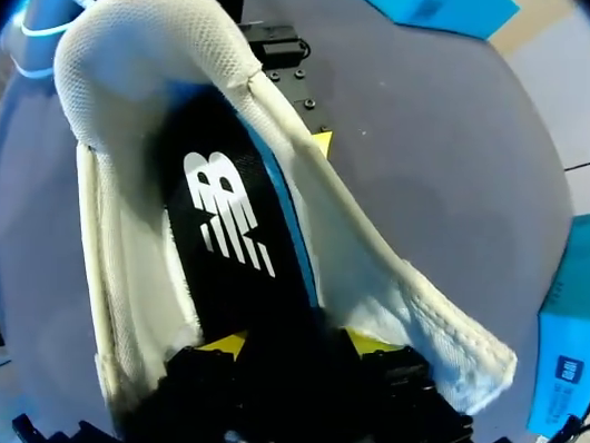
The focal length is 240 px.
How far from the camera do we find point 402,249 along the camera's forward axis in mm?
145

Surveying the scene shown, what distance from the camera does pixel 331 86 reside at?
158 mm

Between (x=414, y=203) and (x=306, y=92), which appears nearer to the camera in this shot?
(x=306, y=92)

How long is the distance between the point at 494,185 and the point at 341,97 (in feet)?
0.569

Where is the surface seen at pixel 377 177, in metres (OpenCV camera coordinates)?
(0.056, -0.031, 0.151)

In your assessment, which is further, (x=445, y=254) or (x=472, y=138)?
(x=472, y=138)

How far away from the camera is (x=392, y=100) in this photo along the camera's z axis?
0.539 feet

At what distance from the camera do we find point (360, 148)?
152mm

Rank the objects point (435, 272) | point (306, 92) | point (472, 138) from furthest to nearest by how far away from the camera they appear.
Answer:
point (472, 138), point (435, 272), point (306, 92)

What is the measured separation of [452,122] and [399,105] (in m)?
0.063

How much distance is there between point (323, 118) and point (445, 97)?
17.3 cm

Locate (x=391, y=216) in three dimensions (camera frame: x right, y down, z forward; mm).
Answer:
(64, -4, 148)

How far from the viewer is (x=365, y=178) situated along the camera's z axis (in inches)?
5.88

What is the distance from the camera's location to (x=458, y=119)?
0.174m

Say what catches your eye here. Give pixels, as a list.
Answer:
- black insole (226,208)

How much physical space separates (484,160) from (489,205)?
0.155ft

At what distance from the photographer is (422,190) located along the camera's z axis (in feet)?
0.506

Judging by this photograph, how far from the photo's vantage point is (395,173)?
0.503ft
